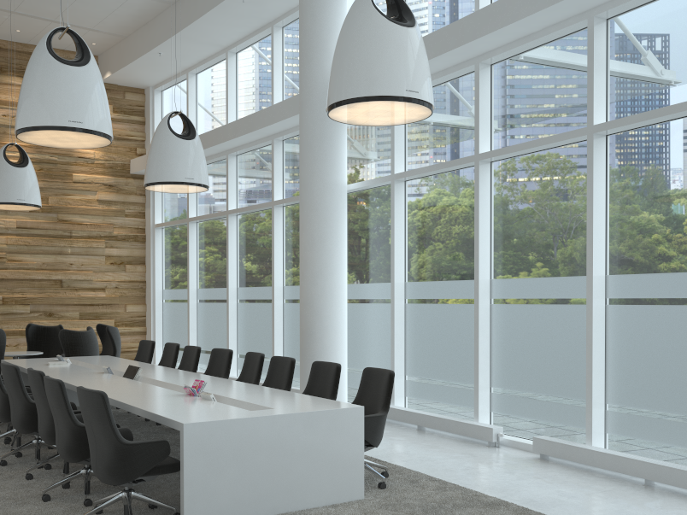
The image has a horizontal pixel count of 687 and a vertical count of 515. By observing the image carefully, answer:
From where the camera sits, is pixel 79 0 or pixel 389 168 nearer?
pixel 389 168

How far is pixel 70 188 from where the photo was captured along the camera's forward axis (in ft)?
51.3

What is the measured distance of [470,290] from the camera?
349 inches

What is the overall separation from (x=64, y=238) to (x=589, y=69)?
1156 cm

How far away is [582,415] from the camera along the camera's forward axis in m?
7.41

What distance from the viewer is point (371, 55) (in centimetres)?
593

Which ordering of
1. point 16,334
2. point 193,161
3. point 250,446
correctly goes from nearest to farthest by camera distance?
point 250,446, point 193,161, point 16,334

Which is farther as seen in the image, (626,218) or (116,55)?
(116,55)

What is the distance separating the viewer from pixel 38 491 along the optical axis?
5.99 metres

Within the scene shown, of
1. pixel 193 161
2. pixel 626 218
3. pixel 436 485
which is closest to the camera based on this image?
pixel 436 485

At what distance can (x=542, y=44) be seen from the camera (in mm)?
8084

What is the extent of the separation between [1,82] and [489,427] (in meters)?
12.1

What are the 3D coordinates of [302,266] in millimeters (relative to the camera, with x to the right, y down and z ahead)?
(-553, 131, 10320)

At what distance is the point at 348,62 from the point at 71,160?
11218 millimetres

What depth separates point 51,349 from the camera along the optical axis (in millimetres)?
13727

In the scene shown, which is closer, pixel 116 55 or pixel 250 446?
pixel 250 446

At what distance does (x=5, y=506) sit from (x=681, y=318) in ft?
18.6

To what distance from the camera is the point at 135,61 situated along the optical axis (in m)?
14.7

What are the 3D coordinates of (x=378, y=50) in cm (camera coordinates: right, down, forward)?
(26, -157, 593)

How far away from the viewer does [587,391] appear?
7.16 meters

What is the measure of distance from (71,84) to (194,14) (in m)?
6.31

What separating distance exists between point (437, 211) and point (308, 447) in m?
4.59

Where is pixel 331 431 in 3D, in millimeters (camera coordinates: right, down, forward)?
(-87, 1321, 5667)
